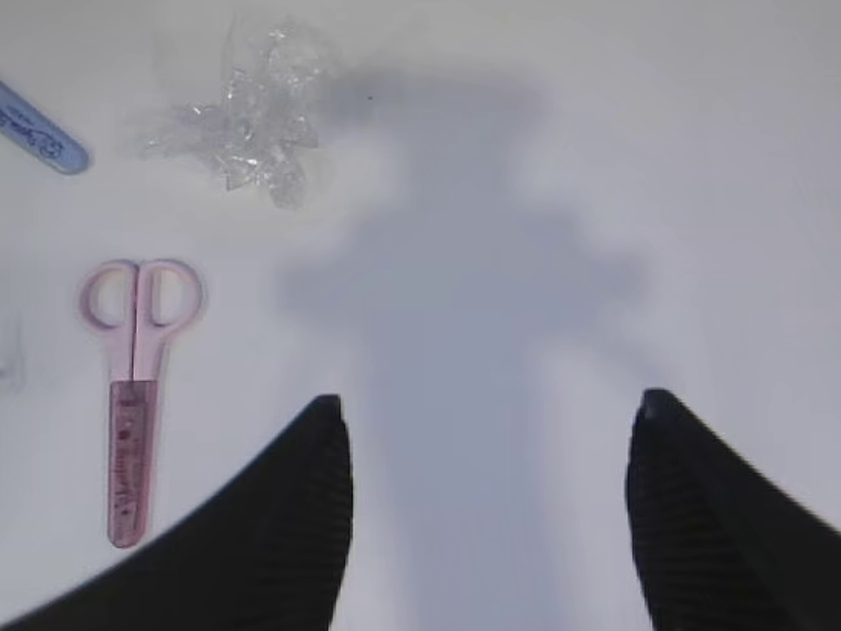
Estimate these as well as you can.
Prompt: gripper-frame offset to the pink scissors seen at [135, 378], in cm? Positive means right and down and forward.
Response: (-15.1, 11.4, 18.5)

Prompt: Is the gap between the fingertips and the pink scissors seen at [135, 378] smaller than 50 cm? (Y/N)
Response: Y.

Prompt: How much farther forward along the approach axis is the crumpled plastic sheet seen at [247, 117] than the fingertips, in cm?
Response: 26.7

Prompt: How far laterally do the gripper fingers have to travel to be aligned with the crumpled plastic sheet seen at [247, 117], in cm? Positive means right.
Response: -11.2

